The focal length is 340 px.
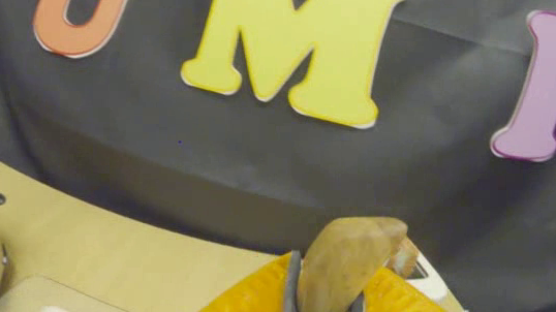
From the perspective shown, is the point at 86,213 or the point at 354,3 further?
the point at 86,213

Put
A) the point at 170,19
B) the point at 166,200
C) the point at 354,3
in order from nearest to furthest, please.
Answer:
1. the point at 354,3
2. the point at 170,19
3. the point at 166,200

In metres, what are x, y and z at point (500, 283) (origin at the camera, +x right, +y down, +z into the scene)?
(0.481, 0.339, 0.587)

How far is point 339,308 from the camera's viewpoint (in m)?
0.091

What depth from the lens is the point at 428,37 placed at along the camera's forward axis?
1.528ft

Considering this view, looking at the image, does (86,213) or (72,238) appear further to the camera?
(86,213)

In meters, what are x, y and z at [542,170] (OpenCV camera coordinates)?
(0.492, 0.043, 0.497)

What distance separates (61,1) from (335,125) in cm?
67.8

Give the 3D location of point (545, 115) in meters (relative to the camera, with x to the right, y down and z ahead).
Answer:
(0.452, -0.071, 0.443)

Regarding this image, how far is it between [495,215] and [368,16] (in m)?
0.489

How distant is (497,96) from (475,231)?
0.317m

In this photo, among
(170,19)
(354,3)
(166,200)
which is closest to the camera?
(354,3)

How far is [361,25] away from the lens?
0.485 metres

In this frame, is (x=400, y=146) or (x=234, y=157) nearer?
(x=400, y=146)

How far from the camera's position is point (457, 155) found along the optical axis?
510 millimetres

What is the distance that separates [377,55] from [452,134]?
191 millimetres

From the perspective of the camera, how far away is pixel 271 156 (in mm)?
580

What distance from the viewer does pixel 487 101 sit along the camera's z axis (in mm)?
465

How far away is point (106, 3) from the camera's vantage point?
56.3cm

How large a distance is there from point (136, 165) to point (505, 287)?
841mm

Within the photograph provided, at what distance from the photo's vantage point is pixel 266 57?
533 mm

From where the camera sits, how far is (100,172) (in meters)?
0.665

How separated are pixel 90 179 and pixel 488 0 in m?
0.886
